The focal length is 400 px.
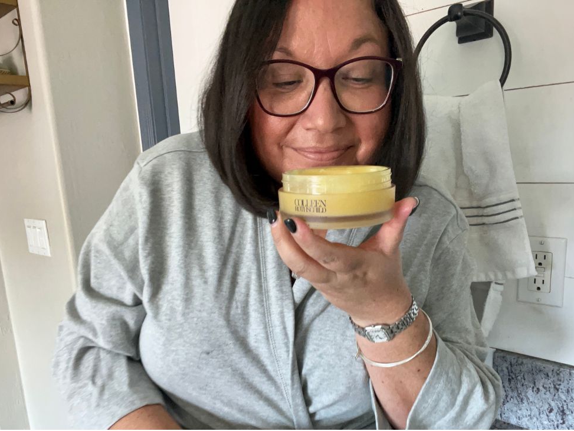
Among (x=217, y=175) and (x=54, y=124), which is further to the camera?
(x=54, y=124)

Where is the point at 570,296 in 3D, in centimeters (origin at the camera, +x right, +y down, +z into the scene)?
(59, 17, 81)

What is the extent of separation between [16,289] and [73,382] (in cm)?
101

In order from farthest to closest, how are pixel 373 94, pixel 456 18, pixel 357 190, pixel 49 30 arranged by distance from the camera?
pixel 49 30, pixel 456 18, pixel 373 94, pixel 357 190

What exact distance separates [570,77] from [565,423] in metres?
0.71

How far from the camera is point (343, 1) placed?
59 cm

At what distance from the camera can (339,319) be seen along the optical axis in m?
0.66

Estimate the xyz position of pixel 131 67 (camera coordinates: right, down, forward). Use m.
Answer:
(-0.48, -0.46, 1.23)

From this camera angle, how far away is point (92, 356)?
25.4 inches

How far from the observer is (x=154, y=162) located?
2.19ft

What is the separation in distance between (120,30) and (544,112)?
1.15m

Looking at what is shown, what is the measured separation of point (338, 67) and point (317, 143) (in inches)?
4.4

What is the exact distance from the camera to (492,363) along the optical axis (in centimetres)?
91

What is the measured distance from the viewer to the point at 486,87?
2.49 ft

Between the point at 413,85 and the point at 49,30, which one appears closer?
the point at 413,85

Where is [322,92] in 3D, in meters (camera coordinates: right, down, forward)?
(0.05, -0.18, 0.58)

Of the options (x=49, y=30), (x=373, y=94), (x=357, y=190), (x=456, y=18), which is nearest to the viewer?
(x=357, y=190)

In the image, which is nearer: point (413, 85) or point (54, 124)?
point (413, 85)

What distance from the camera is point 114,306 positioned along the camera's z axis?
0.64 m

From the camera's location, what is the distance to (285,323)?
0.64 metres

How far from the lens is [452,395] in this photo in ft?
1.96

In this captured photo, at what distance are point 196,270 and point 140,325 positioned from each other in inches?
5.9

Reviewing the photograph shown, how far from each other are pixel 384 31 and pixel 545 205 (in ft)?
1.64
